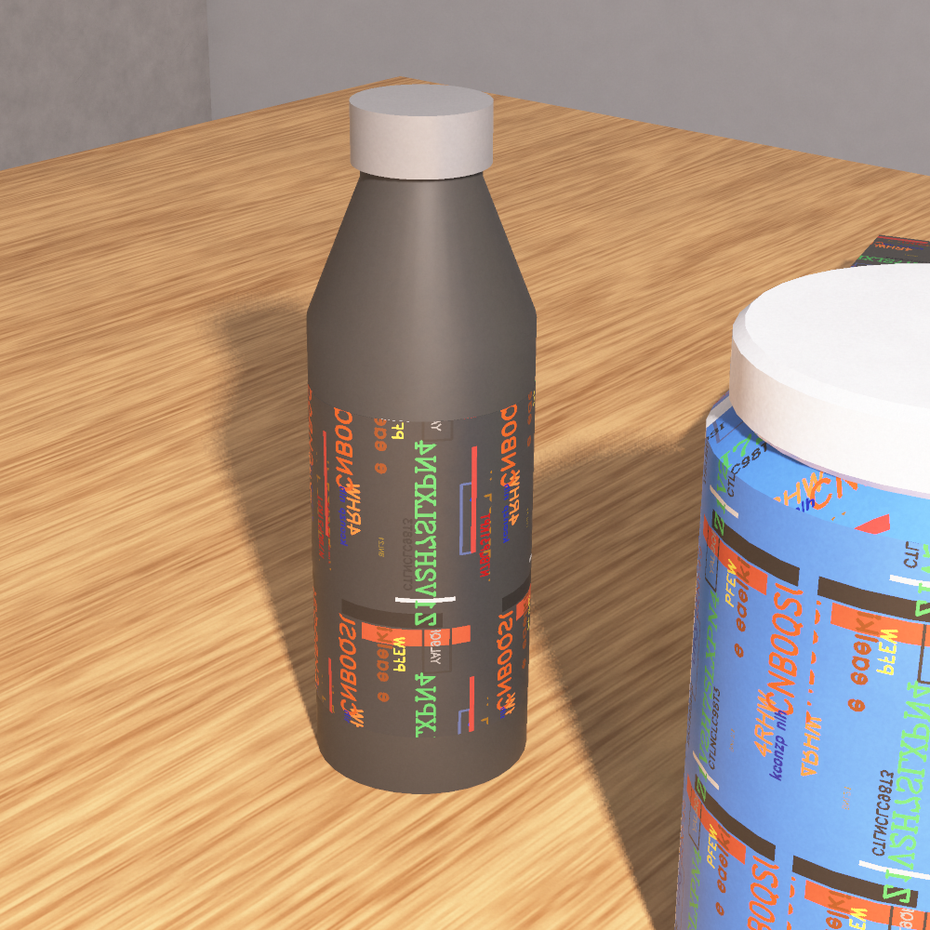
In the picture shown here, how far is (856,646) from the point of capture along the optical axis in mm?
306

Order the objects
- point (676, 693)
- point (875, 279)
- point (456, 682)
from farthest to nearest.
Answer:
point (676, 693) > point (456, 682) > point (875, 279)

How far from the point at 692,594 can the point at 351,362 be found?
16.5 cm

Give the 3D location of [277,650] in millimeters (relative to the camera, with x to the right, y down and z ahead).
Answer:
(-49, 48, 496)

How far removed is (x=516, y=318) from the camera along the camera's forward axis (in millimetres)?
403

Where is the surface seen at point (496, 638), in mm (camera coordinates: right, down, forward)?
(7, 39, 426)

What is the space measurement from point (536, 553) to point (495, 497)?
14.0 centimetres

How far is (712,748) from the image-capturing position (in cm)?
34.0

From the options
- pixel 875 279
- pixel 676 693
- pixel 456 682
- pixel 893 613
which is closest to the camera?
pixel 893 613

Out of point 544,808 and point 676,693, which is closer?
point 544,808

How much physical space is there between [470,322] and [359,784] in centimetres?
11.5

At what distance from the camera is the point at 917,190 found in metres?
0.916

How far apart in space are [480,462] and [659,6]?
3.624 metres

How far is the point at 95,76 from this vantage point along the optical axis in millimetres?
4205

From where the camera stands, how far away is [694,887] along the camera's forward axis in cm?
35.7

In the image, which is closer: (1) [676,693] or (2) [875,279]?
(2) [875,279]

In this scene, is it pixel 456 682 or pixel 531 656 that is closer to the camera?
pixel 456 682

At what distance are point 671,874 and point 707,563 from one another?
0.101m

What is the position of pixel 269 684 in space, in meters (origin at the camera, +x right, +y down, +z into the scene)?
(-0.049, 0.055, 0.480)

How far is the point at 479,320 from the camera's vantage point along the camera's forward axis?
39.6cm

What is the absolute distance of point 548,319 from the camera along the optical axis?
0.738 metres

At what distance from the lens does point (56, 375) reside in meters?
0.679

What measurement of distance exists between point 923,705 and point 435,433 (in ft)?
0.432
